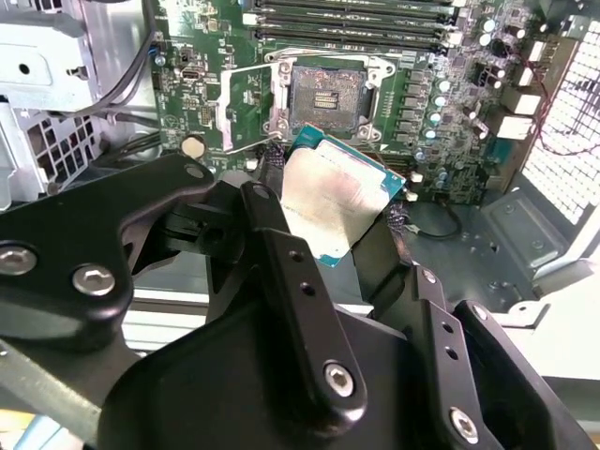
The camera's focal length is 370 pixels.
From the lens, the point at x=78, y=314 is about 0.056 meters away.
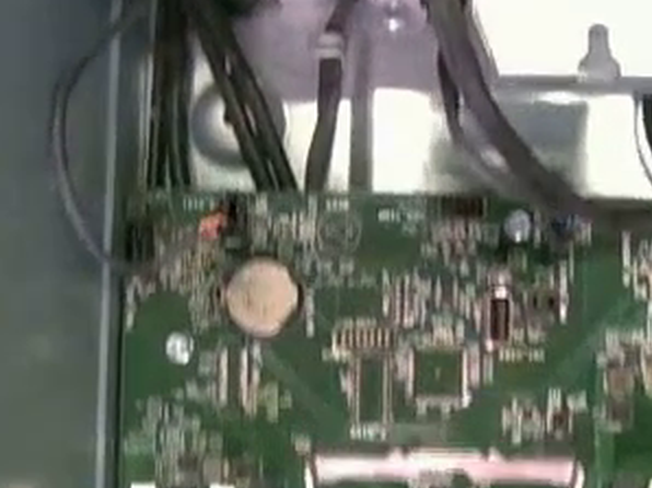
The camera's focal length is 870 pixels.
From the lens, the point at x=195, y=445 is about 0.245 meters away.
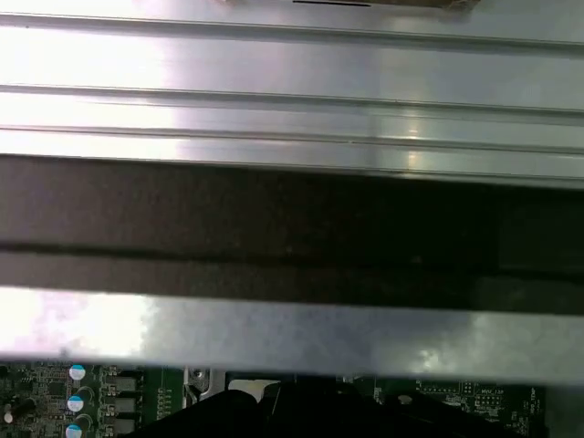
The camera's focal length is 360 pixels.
From the lens, the point at x=493, y=133 is about 0.216 meters away.
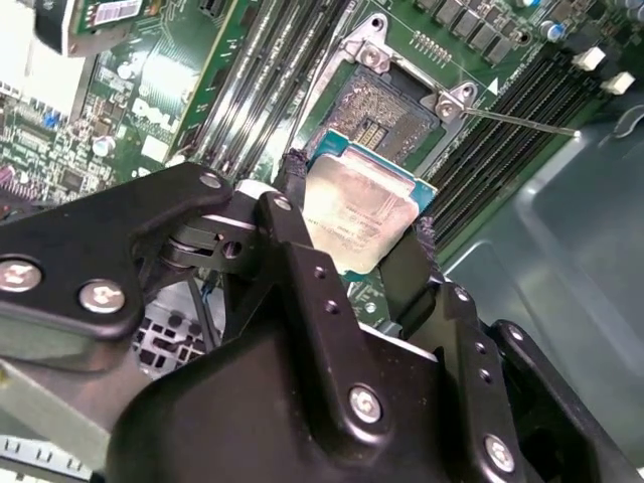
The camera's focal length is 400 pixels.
From the lens, the point at x=96, y=209 is about 0.075 meters away.
